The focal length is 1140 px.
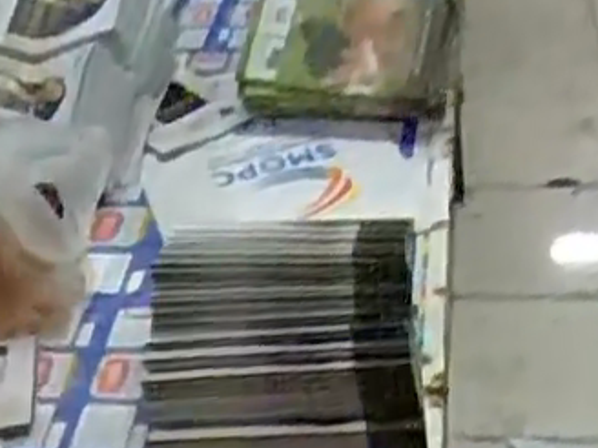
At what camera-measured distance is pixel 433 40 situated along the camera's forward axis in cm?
105.9

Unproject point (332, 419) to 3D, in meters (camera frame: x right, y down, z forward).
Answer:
(0.022, 0.127, 0.737)

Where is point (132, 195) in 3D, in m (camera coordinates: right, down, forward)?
(-0.146, -0.025, 0.994)

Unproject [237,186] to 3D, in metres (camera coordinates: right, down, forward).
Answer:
(-0.054, -0.033, 1.003)

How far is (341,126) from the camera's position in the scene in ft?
3.412

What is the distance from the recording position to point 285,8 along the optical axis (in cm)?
105.2

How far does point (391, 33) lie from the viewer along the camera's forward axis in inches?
40.77

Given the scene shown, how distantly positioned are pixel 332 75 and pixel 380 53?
4.8 cm

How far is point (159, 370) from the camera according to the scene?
0.758 meters

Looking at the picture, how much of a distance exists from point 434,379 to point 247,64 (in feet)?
1.258

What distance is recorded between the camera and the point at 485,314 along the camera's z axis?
178.1 centimetres

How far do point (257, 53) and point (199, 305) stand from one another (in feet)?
1.126

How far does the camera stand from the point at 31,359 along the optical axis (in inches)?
33.04

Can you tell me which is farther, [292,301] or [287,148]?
[287,148]

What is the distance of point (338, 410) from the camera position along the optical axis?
73.7cm

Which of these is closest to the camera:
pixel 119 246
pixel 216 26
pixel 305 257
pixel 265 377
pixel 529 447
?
pixel 265 377

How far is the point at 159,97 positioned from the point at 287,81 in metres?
0.140

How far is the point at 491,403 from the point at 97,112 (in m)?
0.873

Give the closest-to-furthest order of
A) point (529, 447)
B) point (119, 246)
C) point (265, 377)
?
point (265, 377) → point (119, 246) → point (529, 447)

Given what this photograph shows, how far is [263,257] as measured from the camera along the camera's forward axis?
2.669ft

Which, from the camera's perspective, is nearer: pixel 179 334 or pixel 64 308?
pixel 179 334

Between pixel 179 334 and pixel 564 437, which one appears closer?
pixel 179 334

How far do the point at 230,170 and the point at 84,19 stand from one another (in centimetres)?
20.7
